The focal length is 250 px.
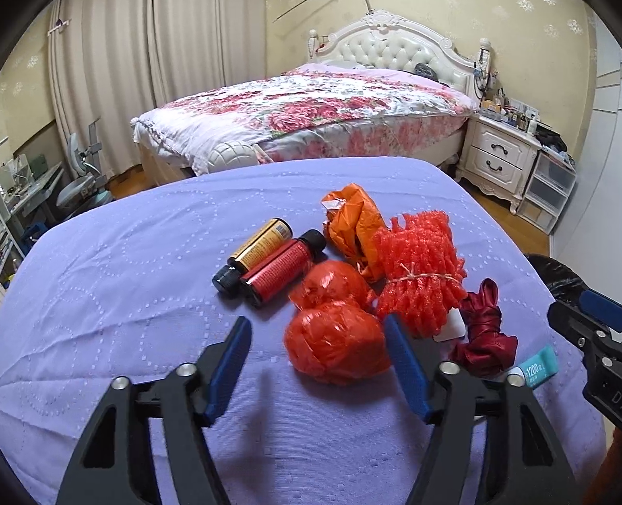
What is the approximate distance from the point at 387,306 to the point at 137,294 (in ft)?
0.63

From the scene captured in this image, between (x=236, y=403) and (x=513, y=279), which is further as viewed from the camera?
(x=513, y=279)

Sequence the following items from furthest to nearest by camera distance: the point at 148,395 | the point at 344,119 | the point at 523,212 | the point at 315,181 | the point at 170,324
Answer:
1. the point at 523,212
2. the point at 344,119
3. the point at 315,181
4. the point at 170,324
5. the point at 148,395

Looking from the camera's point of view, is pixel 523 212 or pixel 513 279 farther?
pixel 523 212

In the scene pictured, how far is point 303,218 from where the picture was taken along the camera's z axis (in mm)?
228

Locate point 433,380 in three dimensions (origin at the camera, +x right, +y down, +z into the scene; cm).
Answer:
(4.0, 4.2, 6.5)

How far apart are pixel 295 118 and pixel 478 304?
0.54 metres

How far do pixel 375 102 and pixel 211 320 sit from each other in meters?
0.82

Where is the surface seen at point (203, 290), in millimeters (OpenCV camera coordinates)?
(-80, 28, 170)

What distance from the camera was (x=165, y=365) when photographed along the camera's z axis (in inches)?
4.96

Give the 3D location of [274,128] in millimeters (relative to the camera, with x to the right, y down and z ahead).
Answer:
(-79, -268, 480)

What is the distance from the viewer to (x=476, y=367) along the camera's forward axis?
0.10 meters

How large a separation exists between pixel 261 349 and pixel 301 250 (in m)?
0.07

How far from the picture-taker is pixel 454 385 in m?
0.06

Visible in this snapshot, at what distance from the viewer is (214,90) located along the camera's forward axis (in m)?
1.43

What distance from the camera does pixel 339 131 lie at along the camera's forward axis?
0.56 meters

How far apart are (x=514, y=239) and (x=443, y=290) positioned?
1536 millimetres

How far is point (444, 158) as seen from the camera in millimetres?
1255

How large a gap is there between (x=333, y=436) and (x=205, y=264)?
158 mm

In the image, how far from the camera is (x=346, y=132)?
0.58m

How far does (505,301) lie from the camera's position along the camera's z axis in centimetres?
14.5

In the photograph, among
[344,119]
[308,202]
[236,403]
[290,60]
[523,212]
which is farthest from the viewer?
[290,60]

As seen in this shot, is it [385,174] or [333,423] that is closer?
[333,423]
